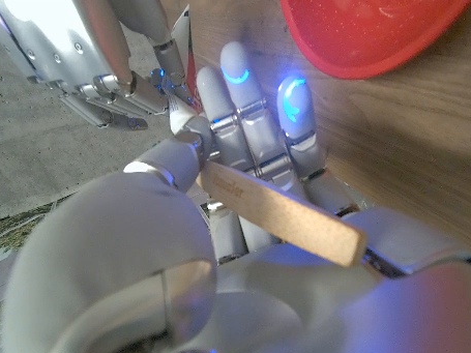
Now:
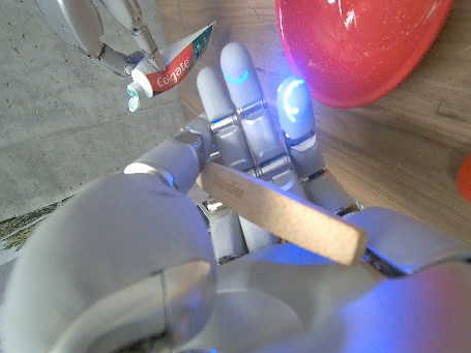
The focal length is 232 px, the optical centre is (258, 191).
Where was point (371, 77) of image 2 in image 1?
[398, 36]
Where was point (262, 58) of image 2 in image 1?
[263, 39]
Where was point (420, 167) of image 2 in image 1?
[464, 159]
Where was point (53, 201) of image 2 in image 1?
[48, 201]
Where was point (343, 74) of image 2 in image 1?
[359, 37]
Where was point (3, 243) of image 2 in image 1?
out of view
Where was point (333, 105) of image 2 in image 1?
[347, 76]
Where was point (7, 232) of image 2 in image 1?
out of view
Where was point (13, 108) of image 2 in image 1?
[7, 103]
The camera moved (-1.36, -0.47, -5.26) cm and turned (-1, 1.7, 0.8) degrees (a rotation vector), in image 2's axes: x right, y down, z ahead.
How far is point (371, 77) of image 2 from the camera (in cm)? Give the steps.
Match in image 1: (398, 36)
Lens distortion: small, but non-square pixels can throw off triangulation
Depth by eye ≈ 20.8 cm
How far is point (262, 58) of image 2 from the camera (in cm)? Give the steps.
Match in image 1: (263, 39)
Lens distortion: small, but non-square pixels can throw off triangulation
Depth by eye ≈ 38.0 cm
